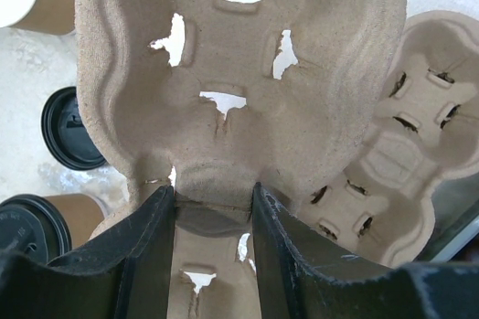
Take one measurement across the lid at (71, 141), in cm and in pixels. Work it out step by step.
Real size ≈ 8.7 cm
Opposite edges: (52, 95), (82, 169)
Size in pixels = √((82 − 52)² + (169 − 95)²) = 80 px
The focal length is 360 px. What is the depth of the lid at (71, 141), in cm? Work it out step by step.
Distance from the camera = focal length × real size / size in pixels = 360 × 8.7 / 80 = 39.1 cm
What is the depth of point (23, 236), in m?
0.31
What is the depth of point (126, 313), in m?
0.07
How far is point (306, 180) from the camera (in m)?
0.13
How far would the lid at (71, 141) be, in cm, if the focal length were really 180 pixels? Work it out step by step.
Distance from the camera = focal length × real size / size in pixels = 180 × 8.7 / 80 = 19.6 cm
